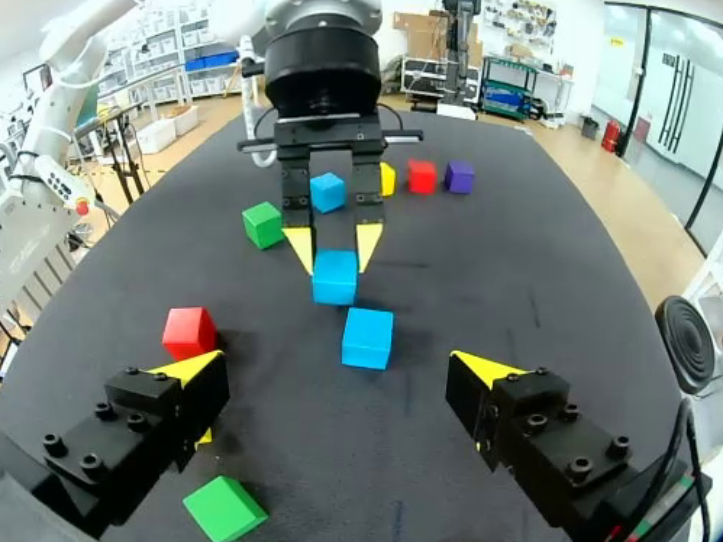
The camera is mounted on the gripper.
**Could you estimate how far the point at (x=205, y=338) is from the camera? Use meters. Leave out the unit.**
0.189

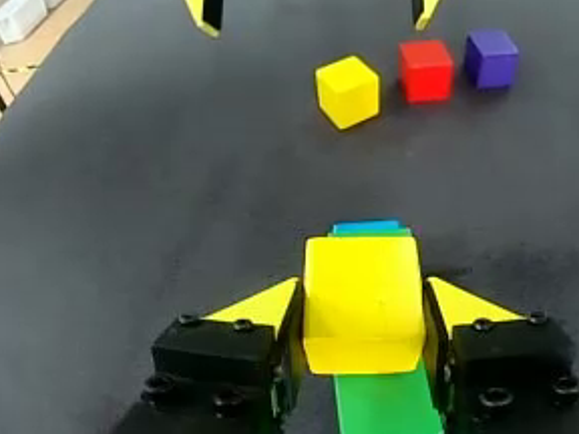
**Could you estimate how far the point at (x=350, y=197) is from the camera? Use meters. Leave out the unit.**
0.233

